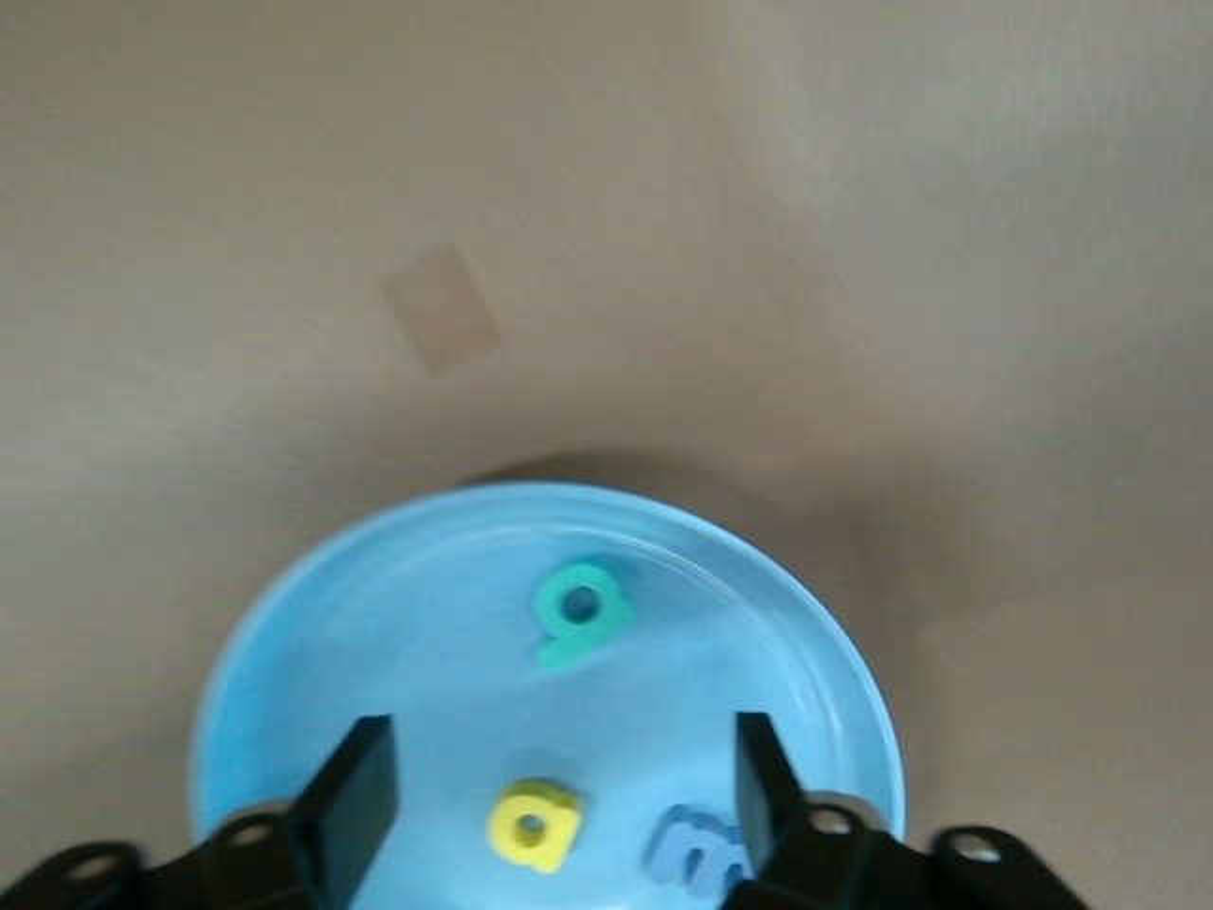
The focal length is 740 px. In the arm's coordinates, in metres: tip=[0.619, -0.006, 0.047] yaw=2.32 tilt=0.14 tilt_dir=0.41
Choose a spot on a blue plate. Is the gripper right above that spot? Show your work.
Blue plate: pixel (343, 628)
Where the gripper would land: (582, 652)
Error right in the image ≈ -0.065 m
Error up in the image ≈ 0.009 m
Image right, in the arm's axes = (cos(yaw), sin(yaw)) = (cos(2.32), sin(2.32)) = (-0.681, 0.732)
Image up, in the arm's axes = (-sin(yaw), cos(yaw)) = (-0.732, -0.681)
Move = error right × image right + error up × image up = -0.065 × (-0.681, 0.732) + 0.009 × (-0.732, -0.681) = (0.038, -0.054) m
Target = tip + move = (0.619, -0.006) + (0.038, -0.054) = (0.657, -0.060) m
Length of the move = √(0.038² + (-0.054)²) = 0.066 m
Lined up (within 0.02 m)? 0.066 ≥ 0.02, so no
